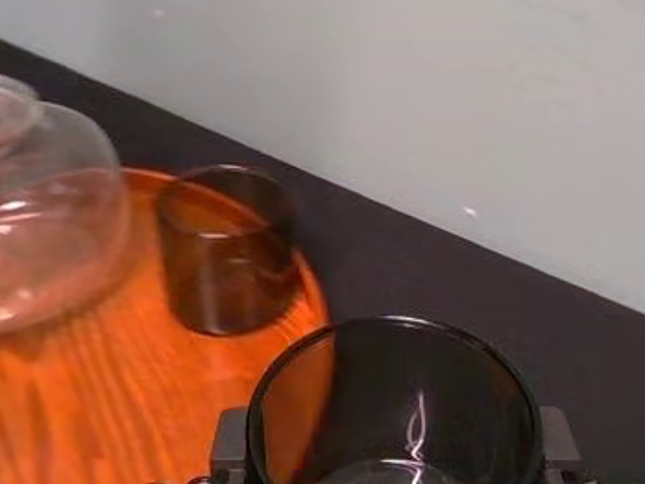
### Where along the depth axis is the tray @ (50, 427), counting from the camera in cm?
31.2 centimeters

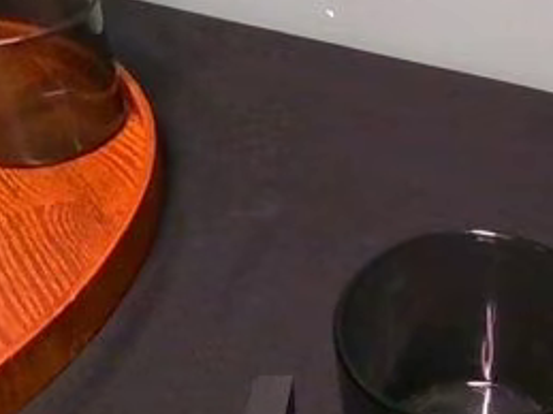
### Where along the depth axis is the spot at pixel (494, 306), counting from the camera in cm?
22.5 centimeters

